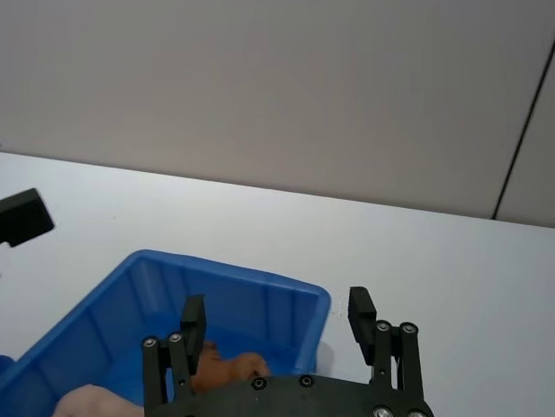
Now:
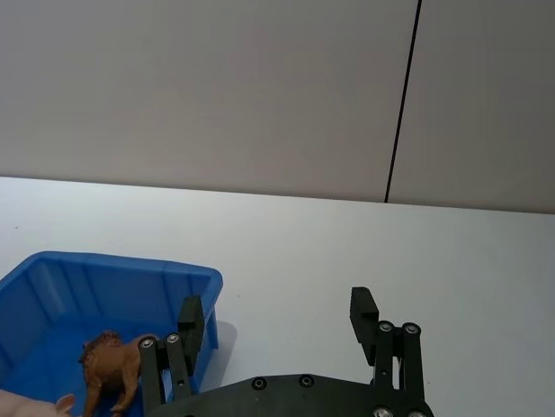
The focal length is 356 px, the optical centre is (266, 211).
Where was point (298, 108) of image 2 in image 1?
[404, 111]
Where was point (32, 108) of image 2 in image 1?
[129, 101]
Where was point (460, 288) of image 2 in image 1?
out of view
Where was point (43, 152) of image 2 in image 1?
[134, 144]
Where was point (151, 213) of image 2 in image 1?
[236, 212]
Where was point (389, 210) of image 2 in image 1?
[500, 230]
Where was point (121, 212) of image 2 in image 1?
[207, 209]
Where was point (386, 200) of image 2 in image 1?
[494, 217]
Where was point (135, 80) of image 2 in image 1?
[231, 76]
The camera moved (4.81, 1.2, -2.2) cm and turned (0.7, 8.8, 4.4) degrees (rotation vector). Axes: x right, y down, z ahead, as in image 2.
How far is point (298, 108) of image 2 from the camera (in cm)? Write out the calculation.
In image 1: (404, 111)
Lens distortion: small
Without the rotation = (404, 111) rotated by (-0.7, -8.8, -4.4) degrees = (337, 112)
Shift in x = 337 − 298 = 39 px
Pixels from centre = 337 − 266 = 71 px
Depth = (focal length × move right − pixels from centre × move ahead) / shift = (356 × 4.81 − 71 × (-2.2)) / 39 = (1712.36 − (-156.2)) / 39 = 1868.56 / 39 = 47.9 cm
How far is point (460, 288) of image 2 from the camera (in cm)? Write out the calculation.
In image 1: out of view, so can't triangulate
Estimated depth ≈ 37.2 cm
